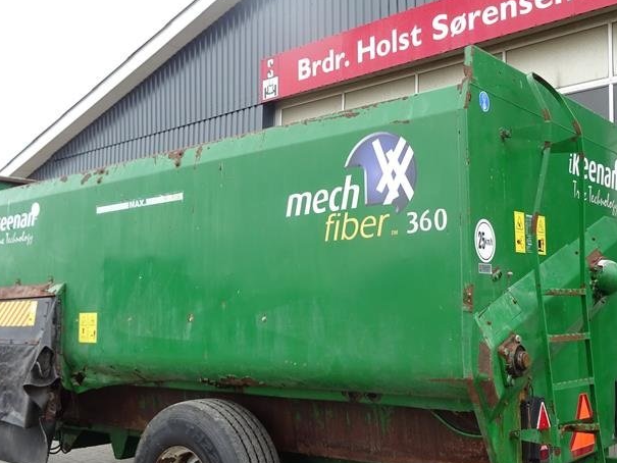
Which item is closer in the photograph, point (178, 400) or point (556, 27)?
point (178, 400)

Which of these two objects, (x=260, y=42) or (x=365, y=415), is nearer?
(x=365, y=415)

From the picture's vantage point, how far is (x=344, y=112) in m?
4.34

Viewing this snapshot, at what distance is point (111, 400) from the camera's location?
20.1 ft

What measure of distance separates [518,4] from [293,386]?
528 centimetres

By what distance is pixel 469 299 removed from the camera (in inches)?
140

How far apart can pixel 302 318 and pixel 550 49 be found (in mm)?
5022

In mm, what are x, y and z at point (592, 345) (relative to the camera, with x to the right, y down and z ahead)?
(1733, 695, 4398)

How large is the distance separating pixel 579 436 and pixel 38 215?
4.72 metres

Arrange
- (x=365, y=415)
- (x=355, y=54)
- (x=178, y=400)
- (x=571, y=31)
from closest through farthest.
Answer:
(x=365, y=415) < (x=178, y=400) < (x=571, y=31) < (x=355, y=54)

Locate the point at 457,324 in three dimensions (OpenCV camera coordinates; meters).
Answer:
(0.73, 0.46, 3.58)

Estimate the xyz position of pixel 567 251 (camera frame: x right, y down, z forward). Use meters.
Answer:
(1.56, 0.12, 4.35)

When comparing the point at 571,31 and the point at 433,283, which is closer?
the point at 433,283

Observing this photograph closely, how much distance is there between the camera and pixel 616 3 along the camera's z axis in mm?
7026

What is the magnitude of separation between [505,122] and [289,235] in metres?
1.42

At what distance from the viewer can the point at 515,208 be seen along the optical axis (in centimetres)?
394

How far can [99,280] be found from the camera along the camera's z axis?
576cm

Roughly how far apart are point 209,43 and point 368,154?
8.33 meters

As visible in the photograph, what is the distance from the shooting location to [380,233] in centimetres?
398

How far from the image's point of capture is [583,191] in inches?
181

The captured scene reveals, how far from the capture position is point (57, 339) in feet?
19.7

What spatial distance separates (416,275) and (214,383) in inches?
72.3

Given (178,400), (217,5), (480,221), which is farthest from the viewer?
(217,5)
